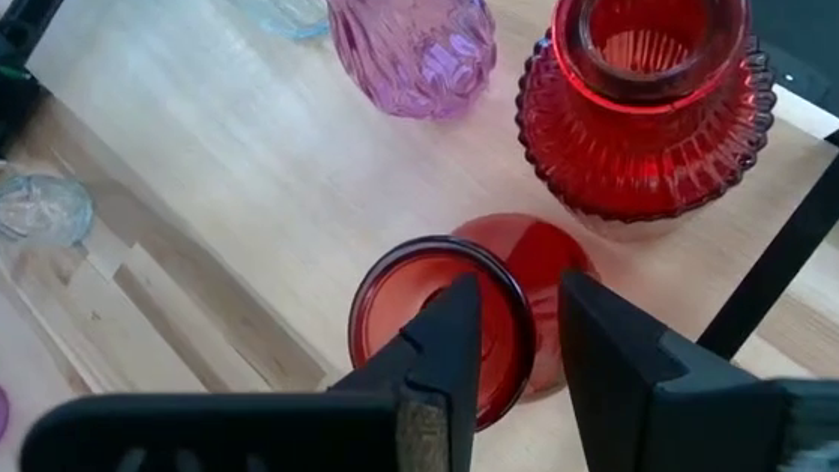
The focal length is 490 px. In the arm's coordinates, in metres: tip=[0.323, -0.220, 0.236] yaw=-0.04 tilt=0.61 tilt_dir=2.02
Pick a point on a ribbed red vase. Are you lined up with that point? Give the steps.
Ribbed red vase: pixel (644, 78)
Going straight down, the gripper lands at: (518, 289)
Gap right in the picture ~ 0.028 m
Gap up in the picture ~ 0.032 m
Picture right, in the arm's axes = (cos(yaw), sin(yaw)) = (cos(-0.04), sin(-0.04)) = (0.999, -0.040)
Picture up, in the arm's axes = (-sin(yaw), cos(yaw)) = (0.040, 0.999)
Move = gap right * picture right + gap up * picture up = 0.028 * (0.999, -0.040) + 0.032 * (0.040, 0.999) = (0.029, 0.031) m
New position = tip + move = (0.323, -0.220) + (0.029, 0.031) = (0.352, -0.189) m
Distance to move = sqrt(0.029**2 + 0.031**2) = 0.042 m
Lined up (within 0.02 m)? 0.042 >= 0.02, so no
